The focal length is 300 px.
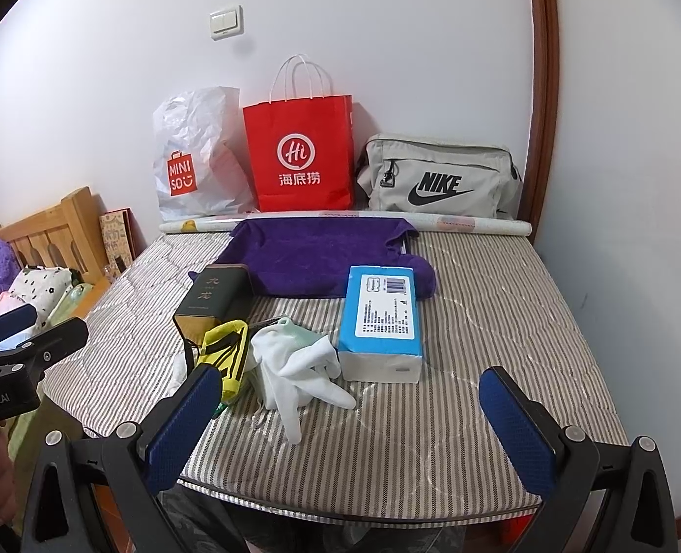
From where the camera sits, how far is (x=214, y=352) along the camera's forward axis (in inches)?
13.03

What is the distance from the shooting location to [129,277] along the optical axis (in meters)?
0.549

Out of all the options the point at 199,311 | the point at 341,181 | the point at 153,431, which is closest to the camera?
the point at 153,431

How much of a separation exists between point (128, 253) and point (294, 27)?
2.910 feet

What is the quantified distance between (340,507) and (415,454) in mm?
93

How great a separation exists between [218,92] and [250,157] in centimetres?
18.0

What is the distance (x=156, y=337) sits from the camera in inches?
15.85

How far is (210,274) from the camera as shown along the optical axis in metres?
0.423

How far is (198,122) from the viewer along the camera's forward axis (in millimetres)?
567

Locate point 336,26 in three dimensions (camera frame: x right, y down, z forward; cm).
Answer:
(-1.5, -59.3, 53.5)

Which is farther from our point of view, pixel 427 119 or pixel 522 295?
pixel 427 119

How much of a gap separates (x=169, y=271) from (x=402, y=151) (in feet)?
1.818

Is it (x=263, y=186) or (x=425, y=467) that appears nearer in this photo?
(x=425, y=467)

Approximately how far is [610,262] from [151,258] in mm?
990

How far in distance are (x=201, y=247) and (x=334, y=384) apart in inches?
18.60

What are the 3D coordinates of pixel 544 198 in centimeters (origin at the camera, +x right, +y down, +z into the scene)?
(55.4, -21.6, 66.8)

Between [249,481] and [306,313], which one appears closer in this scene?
[249,481]

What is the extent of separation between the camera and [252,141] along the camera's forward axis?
0.616 meters

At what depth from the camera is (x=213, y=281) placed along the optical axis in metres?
0.407

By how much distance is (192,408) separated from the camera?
83 mm

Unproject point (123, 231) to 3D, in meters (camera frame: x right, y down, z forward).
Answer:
(-0.765, -0.161, 0.854)

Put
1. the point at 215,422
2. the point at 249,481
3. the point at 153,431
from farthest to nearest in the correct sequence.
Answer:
the point at 215,422, the point at 249,481, the point at 153,431

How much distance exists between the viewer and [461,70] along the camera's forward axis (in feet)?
1.870
